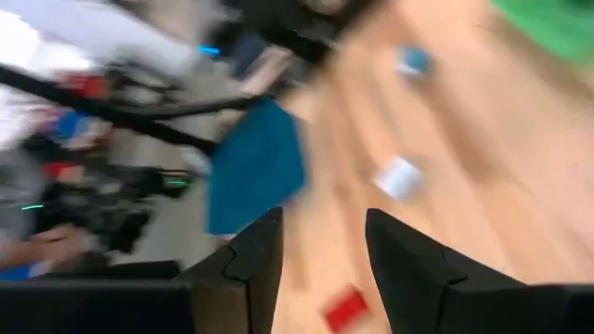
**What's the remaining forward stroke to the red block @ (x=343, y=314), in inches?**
7.7 inches.

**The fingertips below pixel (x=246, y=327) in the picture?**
No.

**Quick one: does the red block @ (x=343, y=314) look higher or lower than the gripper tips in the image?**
Lower.

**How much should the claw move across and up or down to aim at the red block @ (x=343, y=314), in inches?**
1.9 inches to the right; 9.9 inches down.

